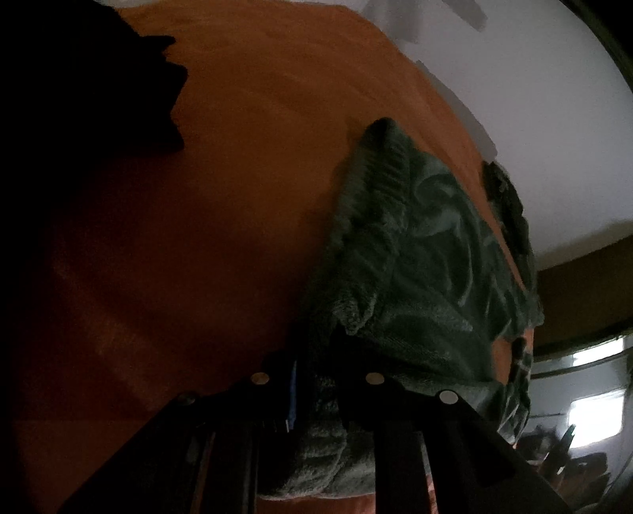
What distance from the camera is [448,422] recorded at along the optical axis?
5.4 cm

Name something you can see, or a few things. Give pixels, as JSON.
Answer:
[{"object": "fuzzy grey-green garment", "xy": [419, 269]}, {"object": "black garment", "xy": [80, 87]}, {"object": "orange blanket", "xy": [238, 166]}]

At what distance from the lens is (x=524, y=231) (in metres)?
0.687

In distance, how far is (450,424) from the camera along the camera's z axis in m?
0.053
